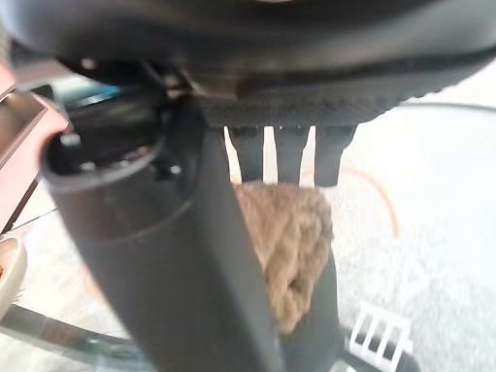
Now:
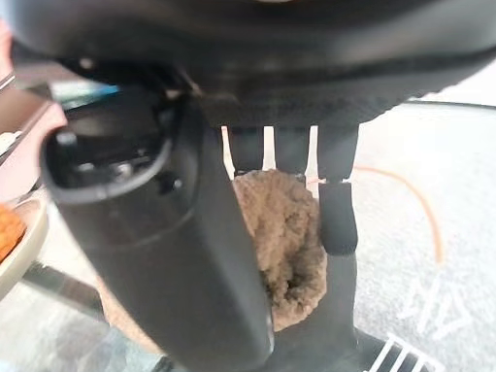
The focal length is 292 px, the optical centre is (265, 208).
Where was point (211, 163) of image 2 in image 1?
on the gripper
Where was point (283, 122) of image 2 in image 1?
on the gripper
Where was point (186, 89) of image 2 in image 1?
on the gripper
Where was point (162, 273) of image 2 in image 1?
on the gripper
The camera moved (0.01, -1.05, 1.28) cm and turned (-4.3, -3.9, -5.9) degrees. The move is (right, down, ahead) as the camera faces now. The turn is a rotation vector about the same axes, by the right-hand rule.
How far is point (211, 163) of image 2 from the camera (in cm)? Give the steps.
Same point in image 1: it moves with the camera, so can't triangulate
Depth ≈ 6.4 cm
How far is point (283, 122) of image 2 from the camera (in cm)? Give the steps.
Same point in image 1: it moves with the camera, so can't triangulate
Depth ≈ 7.0 cm
